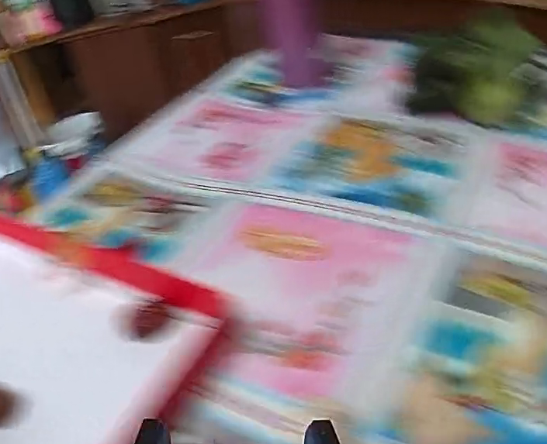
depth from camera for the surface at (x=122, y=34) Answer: 1.417 m
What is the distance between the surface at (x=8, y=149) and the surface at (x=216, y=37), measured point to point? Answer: 1.371 m
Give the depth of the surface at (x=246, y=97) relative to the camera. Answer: 0.501 m
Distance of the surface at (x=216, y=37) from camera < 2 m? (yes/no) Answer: yes
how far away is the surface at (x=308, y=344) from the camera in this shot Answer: 0.225 m
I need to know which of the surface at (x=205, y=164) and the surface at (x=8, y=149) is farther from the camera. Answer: the surface at (x=8, y=149)
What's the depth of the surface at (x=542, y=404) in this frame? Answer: 0.175 m
